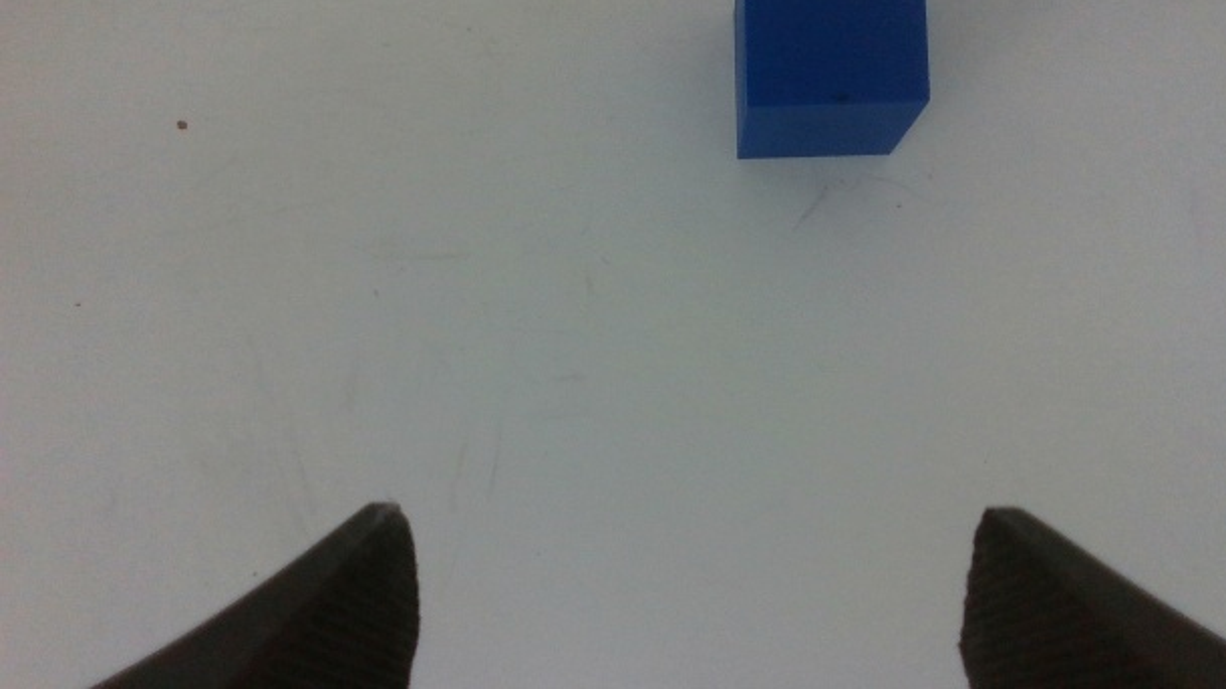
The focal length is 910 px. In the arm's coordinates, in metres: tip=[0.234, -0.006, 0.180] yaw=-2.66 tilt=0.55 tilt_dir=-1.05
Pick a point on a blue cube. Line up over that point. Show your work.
Blue cube: at (834, 55)
Spot straight below the gripper: (675, 539)
Offset right in the image ≈ 0.043 m
Offset up in the image ≈ 0.131 m
Image right, in the arm's axes = (cos(yaw), sin(yaw)) = (cos(-2.66), sin(-2.66)) = (-0.886, -0.463)
Image up, in the arm's axes = (-sin(yaw), cos(yaw)) = (0.463, -0.886)
Move = offset right × image right + offset up × image up = 0.043 × (-0.886, -0.463) + 0.131 × (0.463, -0.886) = (0.023, -0.136) m
New position = tip + move = (0.234, -0.006) + (0.023, -0.136) = (0.257, -0.142) m
Distance to move = √(0.023² + (-0.136)²) = 0.138 m
Already lined up (within 0.02 m)? 0.138 ≥ 0.02, so no
